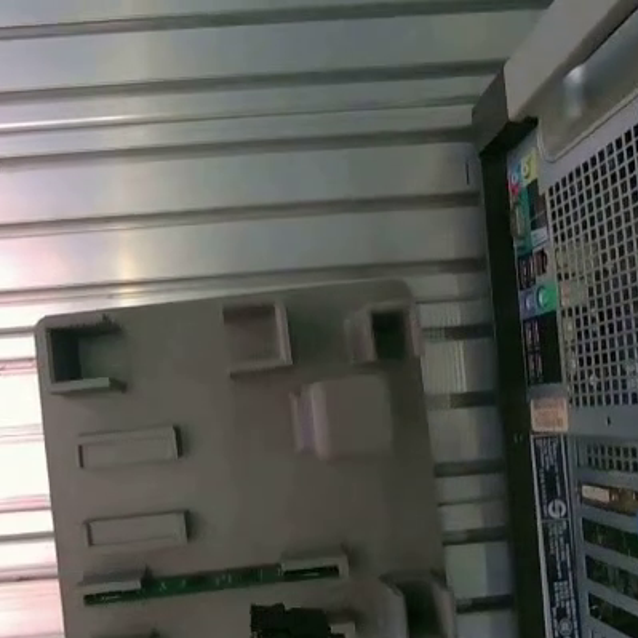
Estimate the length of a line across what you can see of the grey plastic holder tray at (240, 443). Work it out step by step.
Real span ≈ 21.5 cm
Edge pixels: (51, 501), (431, 460)
Apparent span = √((431 − 51)² + (501 − 460)²) = 382 px
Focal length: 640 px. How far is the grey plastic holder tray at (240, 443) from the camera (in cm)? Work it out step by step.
Depth = focal length × real span ÷ apparent span = 640 × 21.5 ÷ 382 = 36.0 cm
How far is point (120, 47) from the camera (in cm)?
37.1
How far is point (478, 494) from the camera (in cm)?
36.6
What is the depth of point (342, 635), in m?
0.337
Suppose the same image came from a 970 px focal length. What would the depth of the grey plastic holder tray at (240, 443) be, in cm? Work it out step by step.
Depth = focal length × real span ÷ apparent span = 970 × 21.5 ÷ 382 = 54.6 cm
